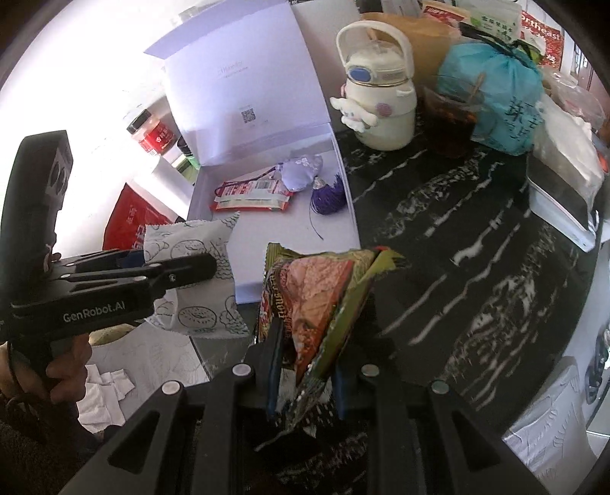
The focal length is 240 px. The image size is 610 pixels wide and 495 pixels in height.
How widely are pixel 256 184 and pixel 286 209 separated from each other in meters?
0.07

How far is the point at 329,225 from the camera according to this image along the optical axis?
26.3 centimetres

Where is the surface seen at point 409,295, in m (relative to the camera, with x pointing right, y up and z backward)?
(0.102, -0.038, -0.209)

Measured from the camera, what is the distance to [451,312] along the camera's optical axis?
194 millimetres

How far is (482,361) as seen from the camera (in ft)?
0.54

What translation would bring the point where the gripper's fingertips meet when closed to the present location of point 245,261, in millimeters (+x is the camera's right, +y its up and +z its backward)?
(-72, 30, -153)

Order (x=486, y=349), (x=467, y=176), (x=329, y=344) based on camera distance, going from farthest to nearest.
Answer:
(x=467, y=176) → (x=486, y=349) → (x=329, y=344)

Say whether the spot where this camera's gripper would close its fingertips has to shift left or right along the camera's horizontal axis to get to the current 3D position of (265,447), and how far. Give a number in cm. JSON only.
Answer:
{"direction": "left", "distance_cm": 4.3}

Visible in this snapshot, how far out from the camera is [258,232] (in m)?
0.29

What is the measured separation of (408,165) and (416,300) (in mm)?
172

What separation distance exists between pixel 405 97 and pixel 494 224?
0.18 meters

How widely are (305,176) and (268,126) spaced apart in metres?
0.10

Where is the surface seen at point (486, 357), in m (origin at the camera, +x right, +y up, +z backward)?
(0.182, -0.100, -0.164)

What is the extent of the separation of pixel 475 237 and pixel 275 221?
241 millimetres

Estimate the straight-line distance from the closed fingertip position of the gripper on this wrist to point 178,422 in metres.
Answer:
0.09

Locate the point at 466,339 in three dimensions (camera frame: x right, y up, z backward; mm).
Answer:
(162, -83, -181)

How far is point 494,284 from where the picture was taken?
187 mm

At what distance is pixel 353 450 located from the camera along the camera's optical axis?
0.546 ft

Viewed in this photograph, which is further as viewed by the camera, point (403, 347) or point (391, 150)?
point (391, 150)

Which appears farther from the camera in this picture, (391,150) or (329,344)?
(391,150)

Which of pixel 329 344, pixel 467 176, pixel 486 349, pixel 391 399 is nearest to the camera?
pixel 391 399

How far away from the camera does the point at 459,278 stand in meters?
0.20

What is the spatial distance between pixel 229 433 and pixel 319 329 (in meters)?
0.05

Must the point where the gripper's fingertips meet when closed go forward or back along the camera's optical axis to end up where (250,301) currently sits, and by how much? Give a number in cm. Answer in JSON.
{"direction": "forward", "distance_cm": 11.8}

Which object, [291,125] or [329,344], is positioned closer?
[329,344]

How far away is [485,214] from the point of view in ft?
0.69

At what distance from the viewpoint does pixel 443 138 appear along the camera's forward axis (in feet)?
0.76
